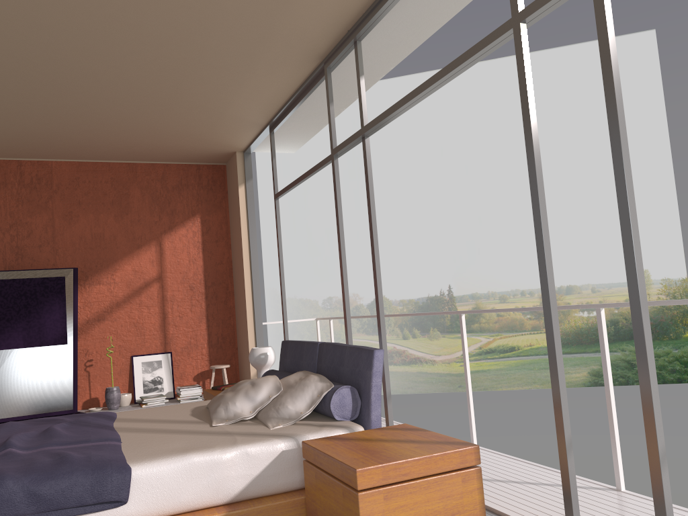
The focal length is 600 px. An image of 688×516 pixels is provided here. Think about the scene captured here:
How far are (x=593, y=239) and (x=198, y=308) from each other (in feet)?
59.4

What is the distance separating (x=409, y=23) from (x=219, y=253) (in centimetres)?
420

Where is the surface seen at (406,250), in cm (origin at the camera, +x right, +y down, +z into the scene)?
(247, -28, 2370)

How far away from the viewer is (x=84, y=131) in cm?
602

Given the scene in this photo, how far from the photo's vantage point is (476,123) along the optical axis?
914 inches

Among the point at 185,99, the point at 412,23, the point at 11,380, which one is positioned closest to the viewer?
the point at 412,23

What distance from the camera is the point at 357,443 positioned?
2.67 m

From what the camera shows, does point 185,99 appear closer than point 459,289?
Yes

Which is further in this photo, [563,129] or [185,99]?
[563,129]

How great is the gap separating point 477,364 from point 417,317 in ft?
9.43

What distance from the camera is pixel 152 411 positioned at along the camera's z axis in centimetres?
412

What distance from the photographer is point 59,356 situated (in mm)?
6307

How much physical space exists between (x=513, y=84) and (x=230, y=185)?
18.3 metres

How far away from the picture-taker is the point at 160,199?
24.1ft

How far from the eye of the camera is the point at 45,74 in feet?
15.1

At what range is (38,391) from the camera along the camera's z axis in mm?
6174

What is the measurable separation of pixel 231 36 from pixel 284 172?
21.3m

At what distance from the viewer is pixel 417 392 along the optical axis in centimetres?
2323

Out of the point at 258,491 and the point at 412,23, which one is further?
the point at 412,23

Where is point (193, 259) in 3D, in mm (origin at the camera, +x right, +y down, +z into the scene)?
(-1868, 21, 7413)

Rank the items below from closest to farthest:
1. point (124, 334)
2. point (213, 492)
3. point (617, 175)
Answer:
1. point (617, 175)
2. point (213, 492)
3. point (124, 334)

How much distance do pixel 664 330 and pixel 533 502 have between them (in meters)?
20.6

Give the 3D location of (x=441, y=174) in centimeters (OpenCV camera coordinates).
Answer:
(385, -330, 2347)
